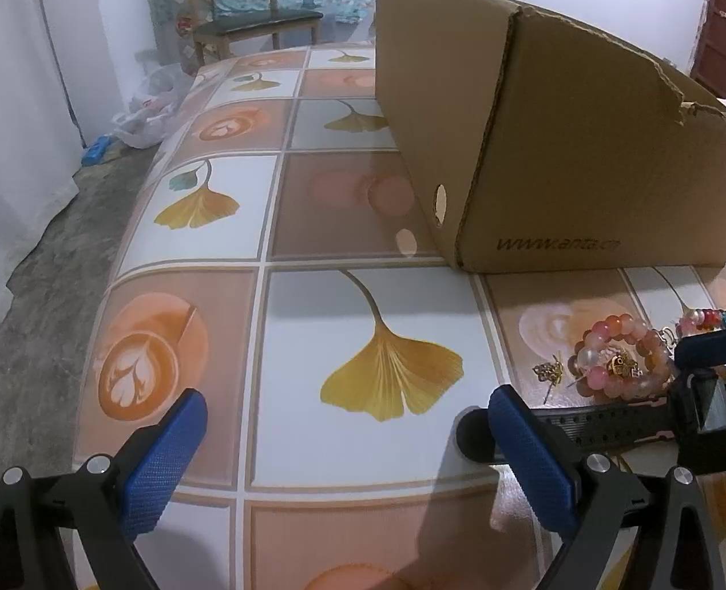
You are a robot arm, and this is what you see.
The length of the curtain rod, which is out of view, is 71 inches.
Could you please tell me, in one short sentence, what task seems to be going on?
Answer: A gripper seems to be positioned over a table, perhaps to pick up one of the small accessories lying there.
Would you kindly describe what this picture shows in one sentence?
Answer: Two gripper fingers reach over a table covered in a leaf-and-coffee-cup pattern, with a cardboard box, a beaded bracelet and a black strap on the right.
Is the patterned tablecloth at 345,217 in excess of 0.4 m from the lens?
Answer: no
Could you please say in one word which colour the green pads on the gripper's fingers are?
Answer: Blue
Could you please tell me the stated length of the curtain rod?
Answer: 71 inches
